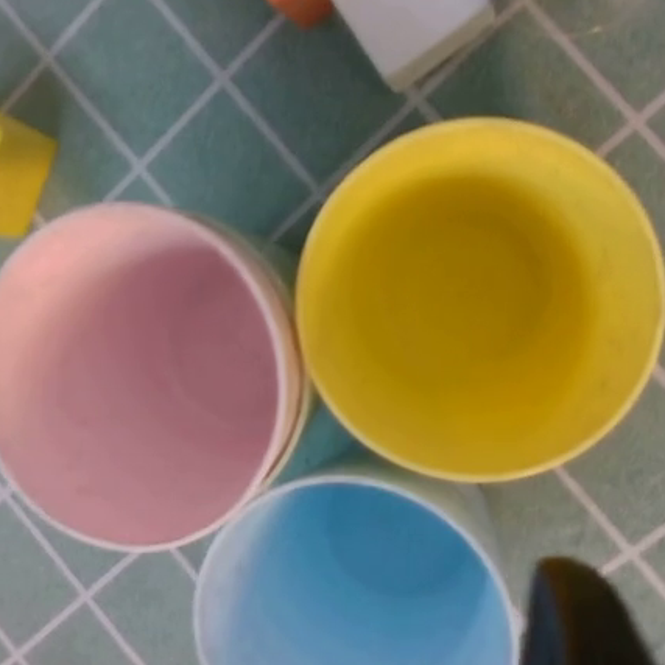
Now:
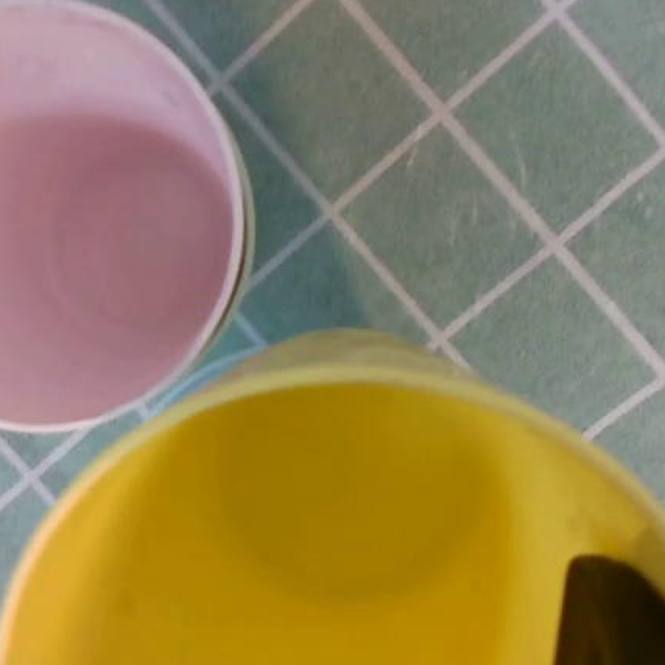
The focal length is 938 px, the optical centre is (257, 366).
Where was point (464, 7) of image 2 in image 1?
[550, 121]
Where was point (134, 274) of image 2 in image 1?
[242, 370]
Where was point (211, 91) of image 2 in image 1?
[313, 201]
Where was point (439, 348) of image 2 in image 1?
hidden
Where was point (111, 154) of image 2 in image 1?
[220, 270]
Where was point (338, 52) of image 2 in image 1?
hidden
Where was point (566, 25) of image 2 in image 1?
[652, 137]
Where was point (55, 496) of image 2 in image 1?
[181, 549]
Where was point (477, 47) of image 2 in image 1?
hidden
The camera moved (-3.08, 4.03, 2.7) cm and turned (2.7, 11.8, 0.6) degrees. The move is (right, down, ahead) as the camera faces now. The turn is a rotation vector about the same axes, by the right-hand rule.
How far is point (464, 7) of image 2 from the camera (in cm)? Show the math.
Same point in image 1: (550, 121)
Lens distortion: small
With the camera's turn undone = (550, 121) rotated by (-2.7, -11.8, -0.6) degrees = (344, 175)
Shift in y = 175 - 7 = 168 px
Pixels from centre = 175 - 366 = -191 px
Depth = (focal length * move down - pixels from centre * move ahead) / shift = (938 * 4.03 - (-191) * 2.7) / 168 = (3780.14 - (-515.7)) / 168 = 4295.84 / 168 = 25.6 cm
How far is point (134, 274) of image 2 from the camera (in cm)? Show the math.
Same point in image 1: (242, 370)
Lens distortion: small
With the camera's turn undone = (242, 370) rotated by (-2.7, -11.8, -0.6) degrees = (45, 416)
Shift in y = 416 - 274 = 142 px
Pixels from centre = 416 - 366 = 50 px
Depth = (focal length * move down - pixels from centre * move ahead) / shift = (938 * 4.03 - 50 * 2.7) / 142 = (3780.14 - 135) / 142 = 3645.14 / 142 = 25.7 cm
